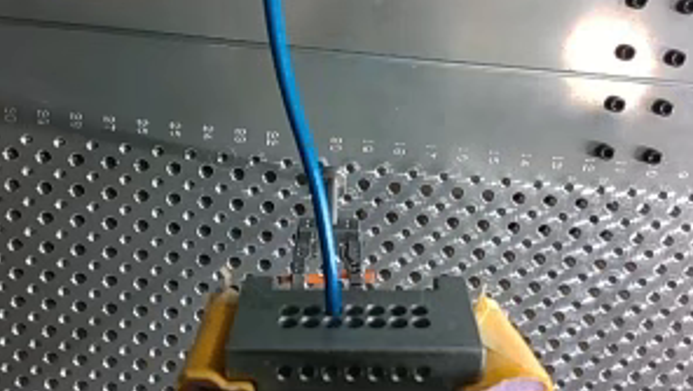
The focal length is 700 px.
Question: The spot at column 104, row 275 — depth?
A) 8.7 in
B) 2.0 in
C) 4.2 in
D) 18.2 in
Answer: D)

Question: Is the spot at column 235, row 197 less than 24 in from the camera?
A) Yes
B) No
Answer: A)

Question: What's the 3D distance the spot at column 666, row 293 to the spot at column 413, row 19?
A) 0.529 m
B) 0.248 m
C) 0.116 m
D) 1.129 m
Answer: B)

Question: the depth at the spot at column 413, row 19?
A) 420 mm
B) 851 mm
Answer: A)

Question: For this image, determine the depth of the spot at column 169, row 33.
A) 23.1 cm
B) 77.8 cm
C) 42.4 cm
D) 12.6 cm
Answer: C)

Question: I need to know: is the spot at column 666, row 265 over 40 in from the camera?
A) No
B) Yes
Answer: A)

